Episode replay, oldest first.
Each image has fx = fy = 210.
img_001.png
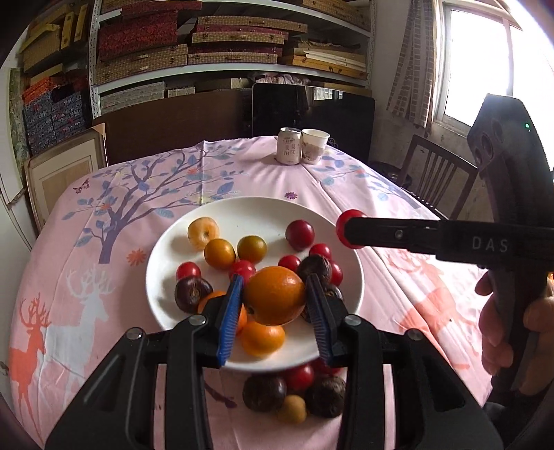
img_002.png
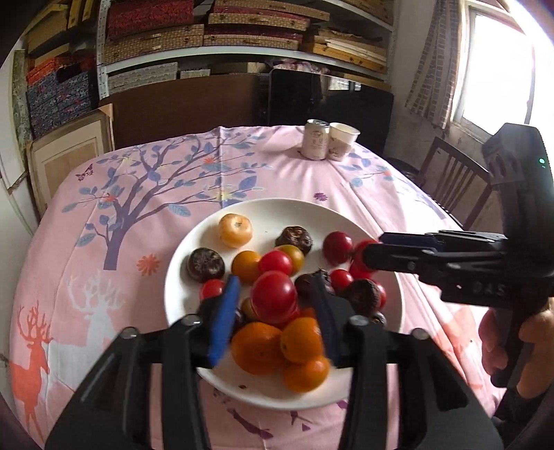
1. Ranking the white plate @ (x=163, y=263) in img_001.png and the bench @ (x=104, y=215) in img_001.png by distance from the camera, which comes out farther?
The bench.
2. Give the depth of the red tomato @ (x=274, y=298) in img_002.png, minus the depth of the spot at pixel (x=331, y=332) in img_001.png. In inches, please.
3.1 inches.
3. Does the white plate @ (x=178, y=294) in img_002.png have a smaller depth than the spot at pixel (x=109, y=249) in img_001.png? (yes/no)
Yes.
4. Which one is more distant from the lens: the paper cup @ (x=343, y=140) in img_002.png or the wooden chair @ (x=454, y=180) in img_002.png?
The wooden chair.
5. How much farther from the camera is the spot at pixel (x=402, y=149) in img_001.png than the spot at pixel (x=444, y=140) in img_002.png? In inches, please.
11.9 inches.
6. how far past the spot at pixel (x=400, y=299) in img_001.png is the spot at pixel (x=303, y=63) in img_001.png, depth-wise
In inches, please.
About 30.8 inches.
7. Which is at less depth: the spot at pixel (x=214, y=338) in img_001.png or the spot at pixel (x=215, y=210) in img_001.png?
The spot at pixel (x=214, y=338) in img_001.png.
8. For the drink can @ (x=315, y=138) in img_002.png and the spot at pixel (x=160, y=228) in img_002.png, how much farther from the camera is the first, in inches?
About 6.9 inches.
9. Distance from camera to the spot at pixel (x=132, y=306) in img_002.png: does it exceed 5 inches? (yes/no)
Yes.
